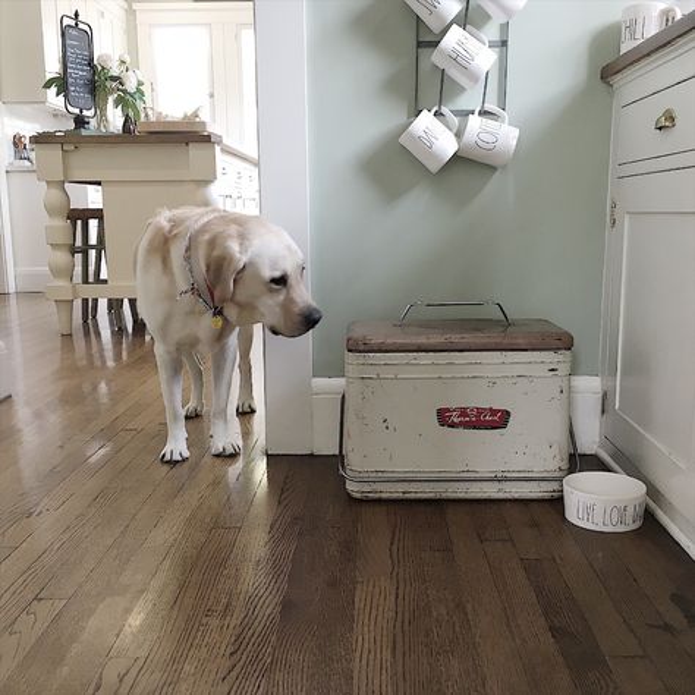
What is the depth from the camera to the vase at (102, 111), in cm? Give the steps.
Opposite edges: (102, 91), (102, 132)
Real size across the view ≈ 22.4 cm
Apparent size = 132 − 91 = 41 px
Focal length ≈ 800 px
Depth = focal length × real size ÷ apparent size = 800 × 22.4 ÷ 41 = 437.1 cm
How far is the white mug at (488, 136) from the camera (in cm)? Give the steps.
Opposite edges: (499, 108), (480, 163)
Real size across the view ≈ 13.3 cm
Apparent size = √((499 − 480)² + (163 − 108)²) = 58 px
Depth = focal length × real size ÷ apparent size = 800 × 13.3 ÷ 58 = 183.4 cm
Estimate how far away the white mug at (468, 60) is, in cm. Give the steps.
Opposite edges: (442, 37), (487, 72)
Real size across the view ≈ 12.6 cm
Apparent size = √((487 − 442)² + (72 − 37)²) = 57 px
Depth = focal length × real size ÷ apparent size = 800 × 12.6 ÷ 57 = 176.8 cm
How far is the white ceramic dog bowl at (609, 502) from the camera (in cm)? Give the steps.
Opposite edges: (562, 501), (646, 501)
Real size across the view ≈ 16.1 cm
Apparent size = 646 − 562 = 84 px
Depth = focal length × real size ÷ apparent size = 800 × 16.1 ÷ 84 = 153.3 cm
